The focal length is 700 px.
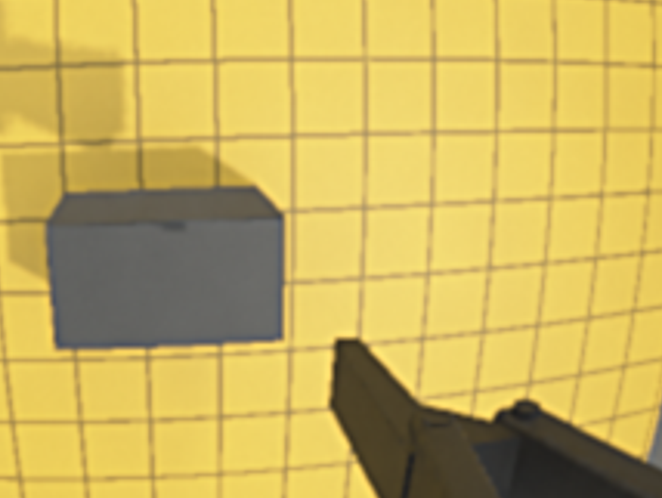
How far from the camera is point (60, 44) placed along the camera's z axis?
21.9 centimetres

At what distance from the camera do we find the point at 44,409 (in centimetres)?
25.2

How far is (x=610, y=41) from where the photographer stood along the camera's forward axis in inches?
10.84

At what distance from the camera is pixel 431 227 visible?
0.273 m

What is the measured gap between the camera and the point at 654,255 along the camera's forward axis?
30.8cm

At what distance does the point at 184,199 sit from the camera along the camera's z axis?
222 mm
